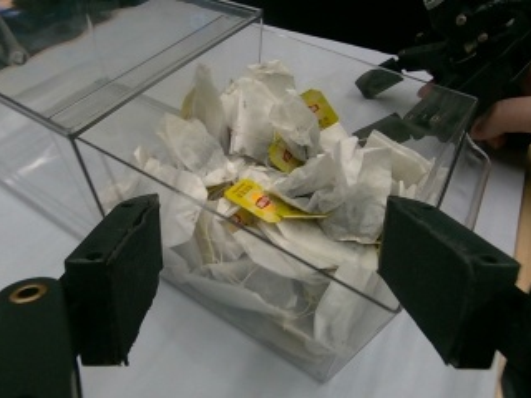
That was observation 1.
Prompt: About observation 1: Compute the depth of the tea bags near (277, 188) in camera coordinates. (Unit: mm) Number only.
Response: 196

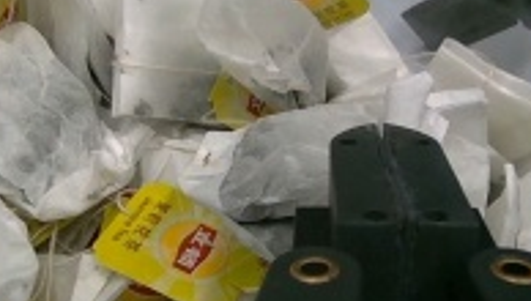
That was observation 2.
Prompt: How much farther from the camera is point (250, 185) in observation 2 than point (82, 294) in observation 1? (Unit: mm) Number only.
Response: 54

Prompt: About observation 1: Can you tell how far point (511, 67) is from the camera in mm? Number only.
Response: 264

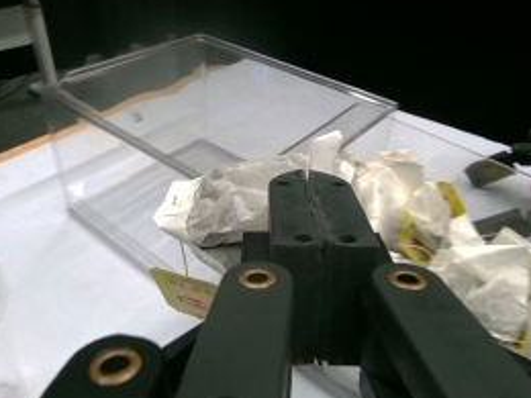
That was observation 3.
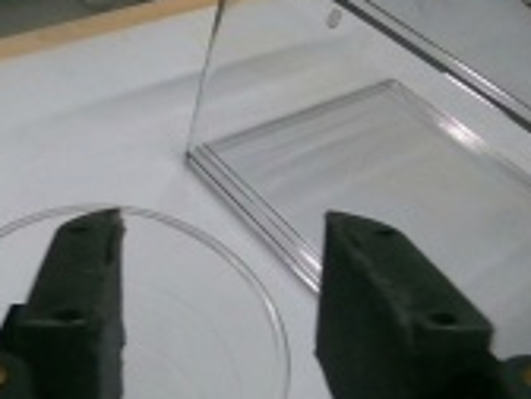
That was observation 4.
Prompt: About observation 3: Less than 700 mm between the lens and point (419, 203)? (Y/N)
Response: Y

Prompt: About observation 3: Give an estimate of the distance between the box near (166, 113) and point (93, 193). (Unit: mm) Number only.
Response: 114

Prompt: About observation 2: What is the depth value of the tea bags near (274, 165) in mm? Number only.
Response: 121

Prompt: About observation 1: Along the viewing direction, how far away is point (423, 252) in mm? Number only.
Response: 85

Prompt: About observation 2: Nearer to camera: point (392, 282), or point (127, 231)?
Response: point (392, 282)

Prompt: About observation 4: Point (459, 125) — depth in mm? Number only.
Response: 207

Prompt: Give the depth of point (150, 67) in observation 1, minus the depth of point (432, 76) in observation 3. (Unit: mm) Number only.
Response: -654

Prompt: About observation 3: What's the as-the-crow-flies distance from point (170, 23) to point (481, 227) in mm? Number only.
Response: 2516

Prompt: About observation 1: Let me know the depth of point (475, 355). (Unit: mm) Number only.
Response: 74

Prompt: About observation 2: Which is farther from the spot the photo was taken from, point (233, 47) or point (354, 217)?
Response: point (233, 47)

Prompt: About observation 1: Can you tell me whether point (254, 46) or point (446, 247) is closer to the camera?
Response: point (446, 247)

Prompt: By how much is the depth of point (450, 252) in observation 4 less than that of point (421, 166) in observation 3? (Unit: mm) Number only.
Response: 74

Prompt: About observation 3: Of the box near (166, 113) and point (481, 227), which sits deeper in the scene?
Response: box near (166, 113)

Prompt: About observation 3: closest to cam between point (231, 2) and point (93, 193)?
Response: point (93, 193)

